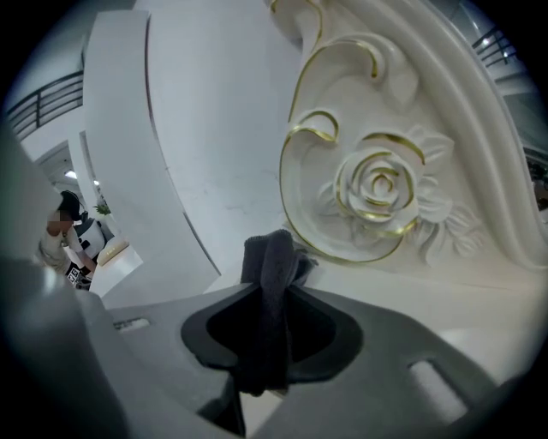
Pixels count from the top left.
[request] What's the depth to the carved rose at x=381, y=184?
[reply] 0.065 meters.
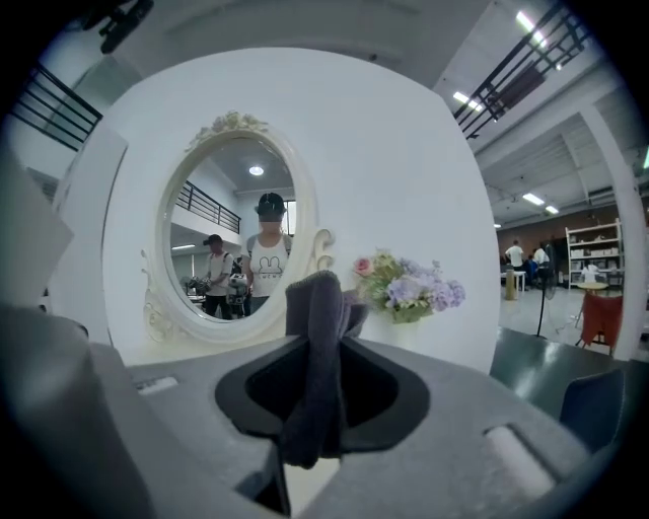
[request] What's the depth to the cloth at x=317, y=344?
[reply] 0.097 meters.
